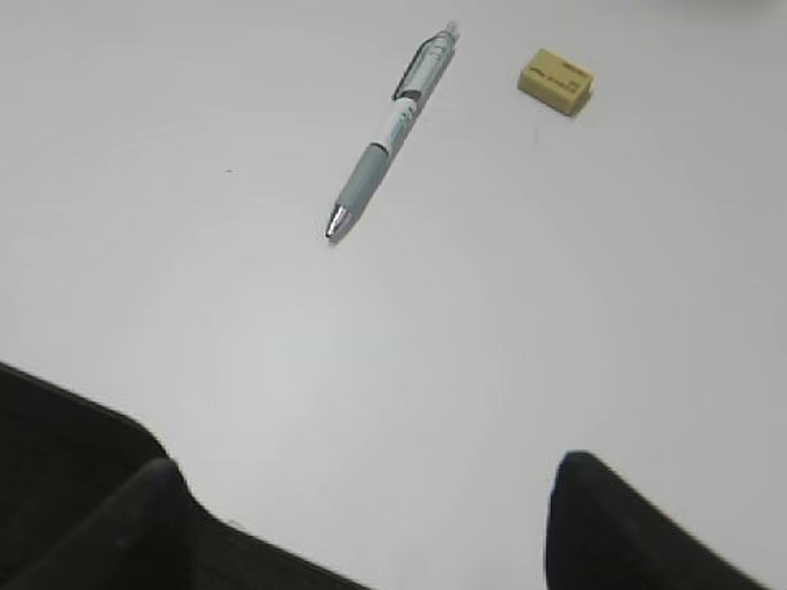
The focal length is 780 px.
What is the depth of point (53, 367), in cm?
34.0
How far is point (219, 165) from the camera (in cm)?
38.4
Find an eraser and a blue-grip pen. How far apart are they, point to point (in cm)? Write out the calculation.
Eraser: at (554, 82), depth ≈ 39.7 cm
Blue-grip pen: at (390, 142), depth ≈ 38.3 cm
Difference in the image plane ≈ 9.0 cm
Depth difference = 39.7 - 38.3 = 1.4 cm
Total distance = √(difference in the image plane² + depth difference²) = √(9.0² + 1.4²) = 9.1 cm
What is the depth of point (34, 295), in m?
0.354
